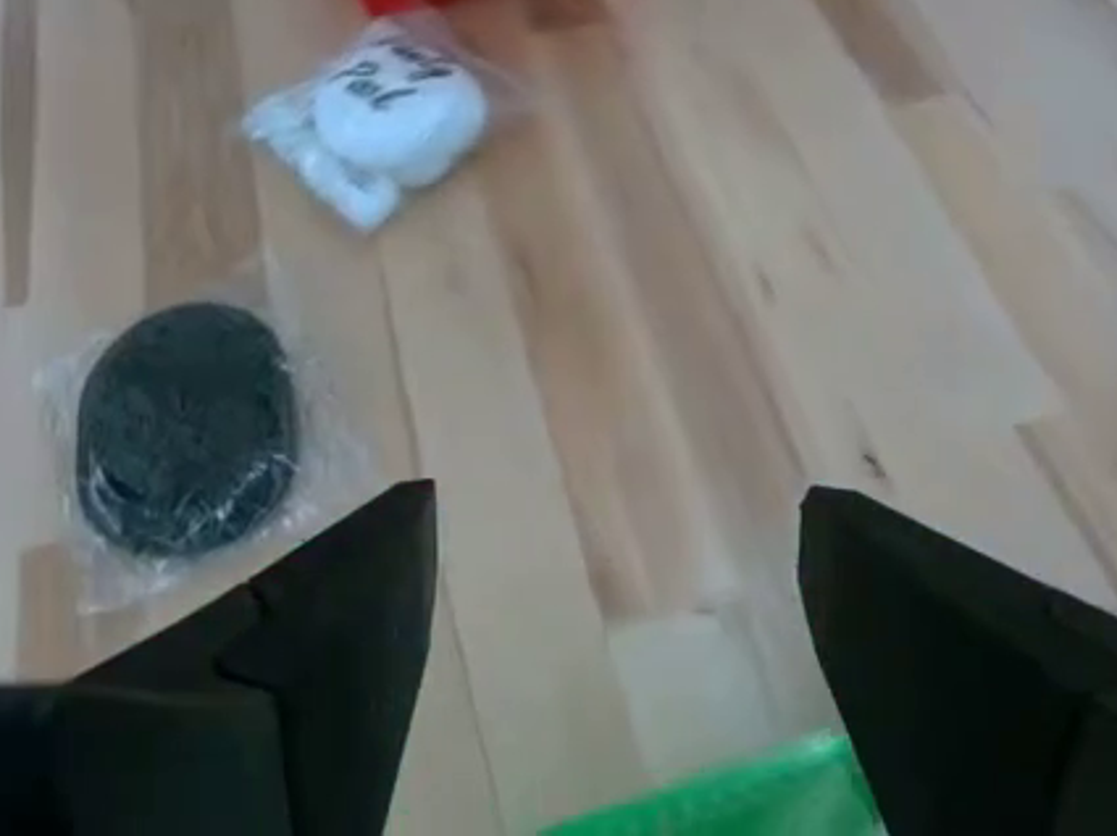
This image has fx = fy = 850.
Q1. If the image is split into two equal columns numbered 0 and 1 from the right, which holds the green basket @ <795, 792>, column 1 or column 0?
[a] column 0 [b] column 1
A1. [a]

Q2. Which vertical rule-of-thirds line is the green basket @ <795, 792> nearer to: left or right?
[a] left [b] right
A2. [b]

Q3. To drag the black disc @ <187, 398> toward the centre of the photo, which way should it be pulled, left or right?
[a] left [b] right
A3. [b]

